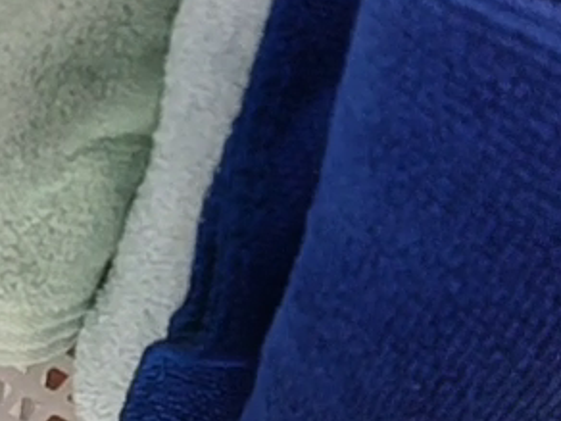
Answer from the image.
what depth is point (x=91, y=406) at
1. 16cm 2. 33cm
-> 1
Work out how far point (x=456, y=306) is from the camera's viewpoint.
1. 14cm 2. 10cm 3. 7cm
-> 3
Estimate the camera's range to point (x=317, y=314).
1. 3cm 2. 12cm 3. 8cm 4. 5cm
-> 3
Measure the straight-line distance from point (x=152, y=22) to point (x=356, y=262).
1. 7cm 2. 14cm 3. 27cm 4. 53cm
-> 1
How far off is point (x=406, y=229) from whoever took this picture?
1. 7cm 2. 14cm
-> 1
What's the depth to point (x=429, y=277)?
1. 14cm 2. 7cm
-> 2
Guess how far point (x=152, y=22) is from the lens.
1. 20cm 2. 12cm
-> 2
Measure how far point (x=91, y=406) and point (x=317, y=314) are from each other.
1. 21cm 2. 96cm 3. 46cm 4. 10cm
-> 4
